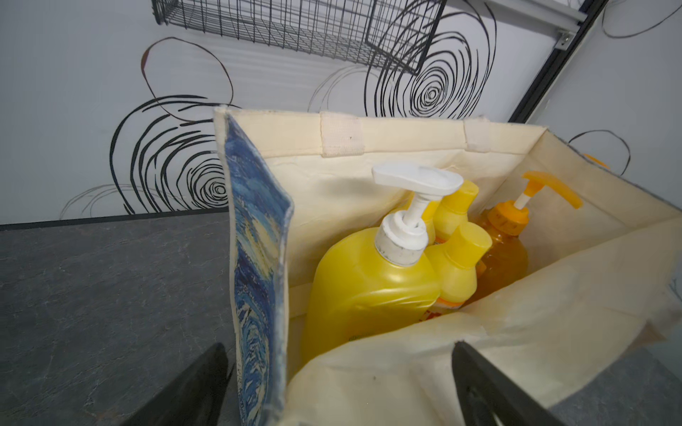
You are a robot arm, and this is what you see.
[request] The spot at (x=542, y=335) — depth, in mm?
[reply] 153
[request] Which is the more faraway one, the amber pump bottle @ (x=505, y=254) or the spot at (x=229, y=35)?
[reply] spot at (x=229, y=35)
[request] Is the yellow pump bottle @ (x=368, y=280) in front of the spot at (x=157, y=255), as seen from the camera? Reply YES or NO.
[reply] YES.
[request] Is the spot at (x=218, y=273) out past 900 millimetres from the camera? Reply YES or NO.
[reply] NO.
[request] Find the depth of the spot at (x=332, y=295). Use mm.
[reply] 183
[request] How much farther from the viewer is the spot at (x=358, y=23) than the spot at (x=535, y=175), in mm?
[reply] 155
